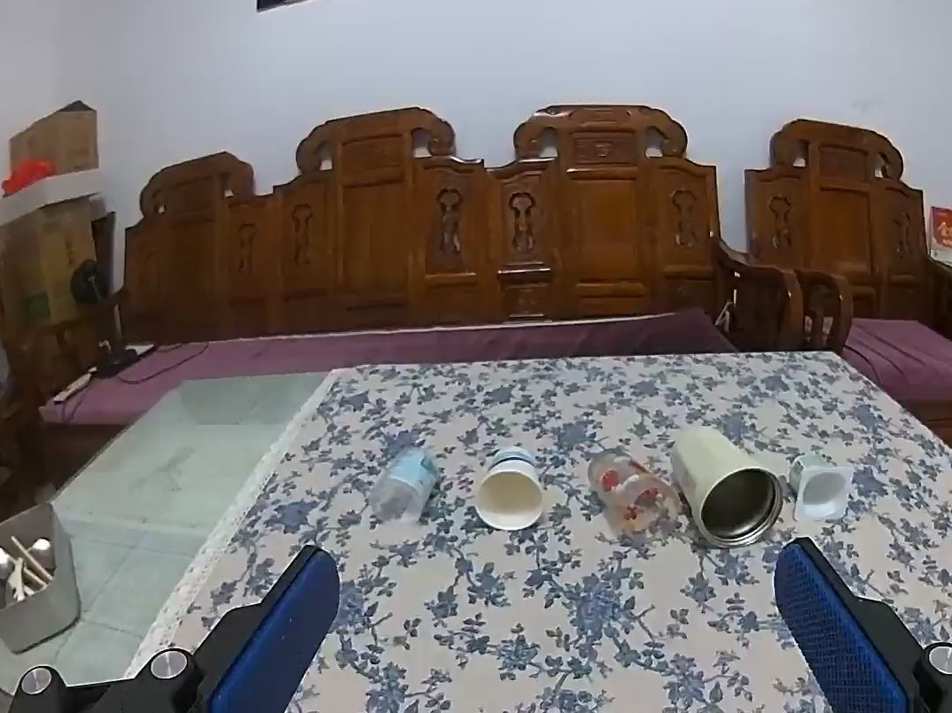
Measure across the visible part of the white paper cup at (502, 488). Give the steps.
True size ≈ 7.0 cm
Edge pixels: (473, 488), (542, 488)
Size in pixels = 542 − 473 = 69 px
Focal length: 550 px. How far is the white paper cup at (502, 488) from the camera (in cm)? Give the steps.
Depth = focal length × true size / size in pixels = 550 × 7.0 / 69 = 55.8 cm
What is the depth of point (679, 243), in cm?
158.9
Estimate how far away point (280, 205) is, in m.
1.540
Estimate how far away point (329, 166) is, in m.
1.521
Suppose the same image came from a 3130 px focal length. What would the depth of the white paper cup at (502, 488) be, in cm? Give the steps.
Depth = focal length × true size / size in pixels = 3130 × 7.0 / 69 = 317.5 cm
